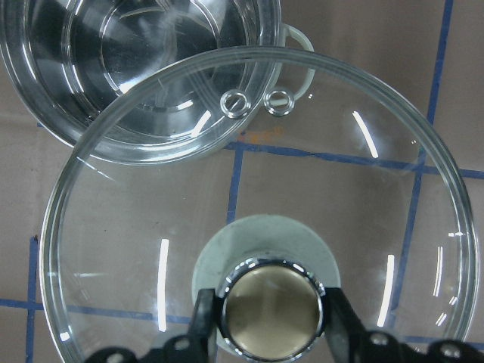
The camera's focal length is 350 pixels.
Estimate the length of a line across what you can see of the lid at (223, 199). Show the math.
Real span ≈ 22.6 cm
Edges: (47, 210), (464, 186)
Span in pixels = √((464 - 47)² + (210 - 186)²) = 418 px
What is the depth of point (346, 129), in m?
0.44
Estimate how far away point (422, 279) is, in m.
0.47
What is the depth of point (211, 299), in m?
0.14
